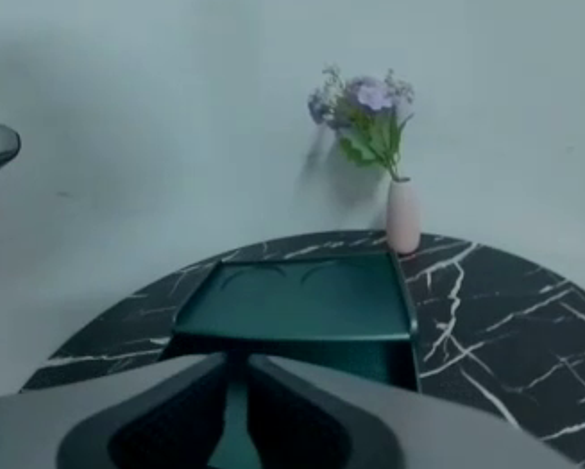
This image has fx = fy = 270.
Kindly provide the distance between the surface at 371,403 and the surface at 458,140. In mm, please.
Roughly 488 mm
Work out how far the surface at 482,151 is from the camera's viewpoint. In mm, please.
Roughly 416 mm
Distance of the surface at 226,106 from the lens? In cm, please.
Roughly 58.0 cm
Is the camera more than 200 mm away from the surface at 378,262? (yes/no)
Yes
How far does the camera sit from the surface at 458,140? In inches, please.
Roughly 16.8 in
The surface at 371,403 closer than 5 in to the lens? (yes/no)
Yes
